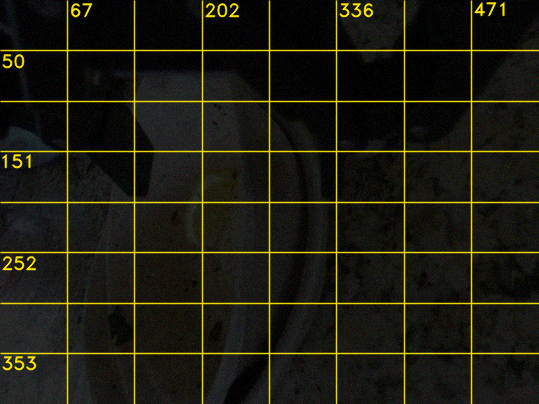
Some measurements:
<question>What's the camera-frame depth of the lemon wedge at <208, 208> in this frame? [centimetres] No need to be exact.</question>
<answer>31</answer>
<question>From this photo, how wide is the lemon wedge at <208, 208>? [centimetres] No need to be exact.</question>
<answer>3</answer>
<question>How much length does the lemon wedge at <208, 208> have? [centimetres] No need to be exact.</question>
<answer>6</answer>
